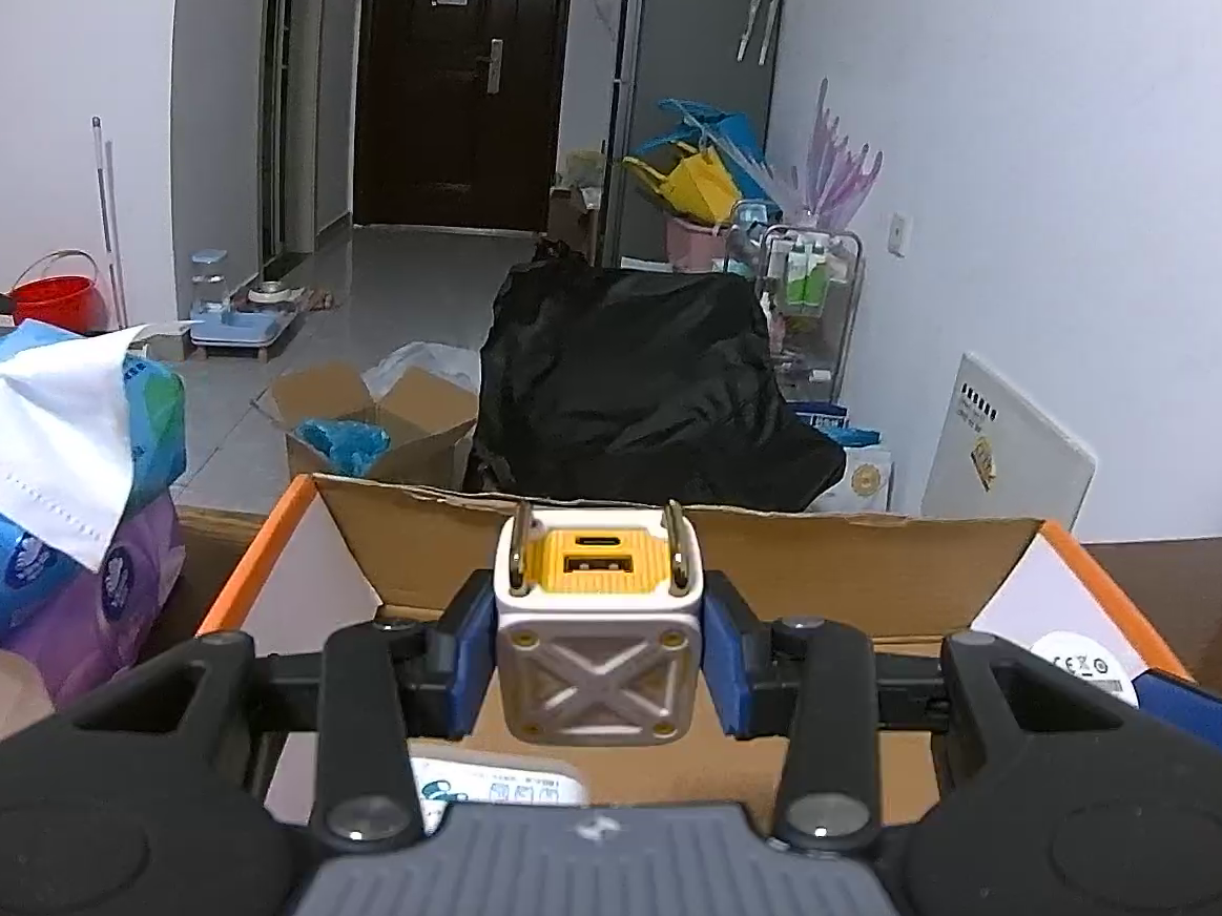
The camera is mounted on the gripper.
required jaw opening for the cube-shaped plug charger:
3 cm.
measured depth of the cube-shaped plug charger:
13 cm.
direct distance the open cardboard box seen at x=815, y=536–the cube-shaped plug charger seen at x=599, y=646:
21 cm.
far object the white packet vs the open cardboard box:
The open cardboard box.
